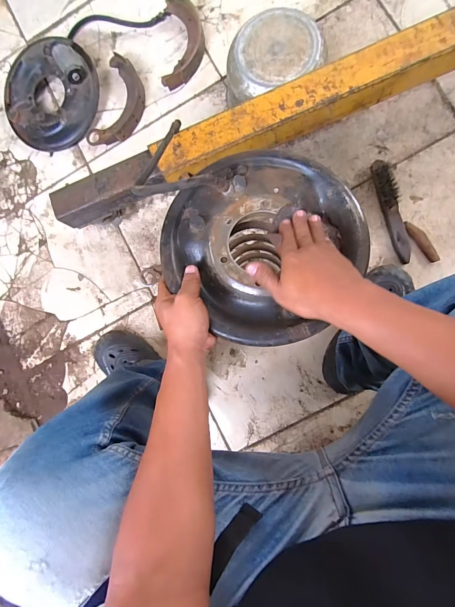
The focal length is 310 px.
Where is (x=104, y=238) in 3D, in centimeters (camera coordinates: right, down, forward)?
(-30.8, -16.4, 76.8)

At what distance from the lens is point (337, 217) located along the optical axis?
0.419 meters

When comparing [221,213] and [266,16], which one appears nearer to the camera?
[221,213]

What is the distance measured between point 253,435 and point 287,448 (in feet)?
0.258

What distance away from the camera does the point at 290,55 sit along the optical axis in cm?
60.2

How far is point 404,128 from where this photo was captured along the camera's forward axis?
685mm

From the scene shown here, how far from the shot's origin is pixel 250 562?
0.313m

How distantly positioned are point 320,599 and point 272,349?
48.0cm

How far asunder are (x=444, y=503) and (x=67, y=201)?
2.409ft

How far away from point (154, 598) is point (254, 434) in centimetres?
48.0

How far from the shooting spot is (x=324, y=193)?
41.9cm

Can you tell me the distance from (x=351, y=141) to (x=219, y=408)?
68.3cm

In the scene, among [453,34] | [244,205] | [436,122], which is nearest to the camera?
[244,205]

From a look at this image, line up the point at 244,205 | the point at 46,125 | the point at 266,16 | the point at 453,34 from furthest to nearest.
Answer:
the point at 46,125 > the point at 266,16 > the point at 453,34 > the point at 244,205

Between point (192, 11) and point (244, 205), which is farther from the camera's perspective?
point (192, 11)

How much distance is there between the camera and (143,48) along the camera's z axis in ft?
2.531

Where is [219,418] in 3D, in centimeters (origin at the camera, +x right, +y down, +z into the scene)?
(-1.7, 26.5, 70.6)

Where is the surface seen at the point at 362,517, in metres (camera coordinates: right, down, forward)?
(0.139, 0.219, 0.315)

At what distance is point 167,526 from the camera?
261mm

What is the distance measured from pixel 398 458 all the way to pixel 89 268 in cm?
73.8

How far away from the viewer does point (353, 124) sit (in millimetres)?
701

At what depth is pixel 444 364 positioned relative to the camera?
0.807 feet
